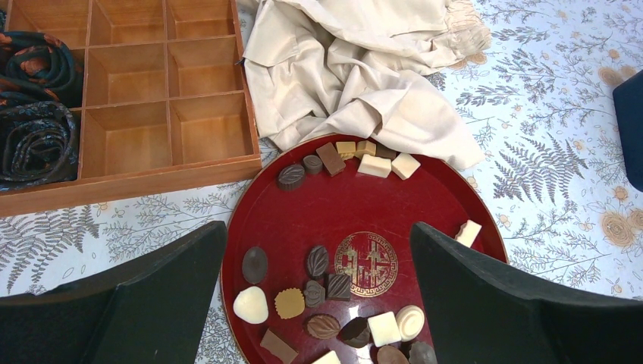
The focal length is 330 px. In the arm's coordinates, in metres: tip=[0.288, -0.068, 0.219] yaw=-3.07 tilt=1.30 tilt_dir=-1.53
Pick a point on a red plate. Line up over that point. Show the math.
Red plate: at (356, 208)
Spot straight below the gripper: (301, 285)
Gap right in the image ≈ 0.060 m
Gap up in the image ≈ 0.085 m
Image right, in the arm's axes = (cos(yaw), sin(yaw)) = (cos(-3.07), sin(-3.07)) = (-0.997, -0.072)
Image up, in the arm's axes = (-sin(yaw), cos(yaw)) = (0.072, -0.997)
Move = gap right × image right + gap up × image up = 0.060 × (-0.997, -0.072) + 0.085 × (0.072, -0.997) = (-0.054, -0.089) m
New position = tip + move = (0.288, -0.068) + (-0.054, -0.089) = (0.234, -0.157) m
Length of the move = √((-0.054)² + (-0.089)²) = 0.104 m
Lined up before moving (within 0.02 m)? 0.104 ≥ 0.02, so no
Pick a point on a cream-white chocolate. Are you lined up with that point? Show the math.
Cream-white chocolate: at (374, 166)
Spot straight below the gripper: (301, 285)
Gap right in the image ≈ 0.081 m
Gap up in the image ≈ 0.133 m
Image right, in the arm's axes = (cos(yaw), sin(yaw)) = (cos(-3.07), sin(-3.07)) = (-0.997, -0.072)
Image up, in the arm's axes = (-sin(yaw), cos(yaw)) = (0.072, -0.997)
Move = gap right × image right + gap up × image up = 0.081 × (-0.997, -0.072) + 0.133 × (0.072, -0.997) = (-0.071, -0.138) m
New position = tip + move = (0.288, -0.068) + (-0.071, -0.138) = (0.217, -0.206) m
Length of the move = √((-0.071)² + (-0.138)²) = 0.155 m
Lined up (within 0.02 m)? 0.155 ≥ 0.02, so no
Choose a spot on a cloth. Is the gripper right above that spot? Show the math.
Cloth: at (39, 125)
Spot straight below the gripper: (301, 285)
Gap right in the image ≈ -0.269 m
Gap up in the image ≈ 0.144 m
Image right, in the arm's axes = (cos(yaw), sin(yaw)) = (cos(-3.07), sin(-3.07)) = (-0.997, -0.072)
Image up, in the arm's axes = (-sin(yaw), cos(yaw)) = (0.072, -0.997)
Move = gap right × image right + gap up × image up = -0.269 × (-0.997, -0.072) + 0.144 × (0.072, -0.997) = (0.279, -0.124) m
New position = tip + move = (0.288, -0.068) + (0.279, -0.124) = (0.567, -0.192) m
Length of the move = √(0.279² + (-0.124)²) = 0.305 m
Lined up (within 0.02 m)? 0.305 ≥ 0.02, so no
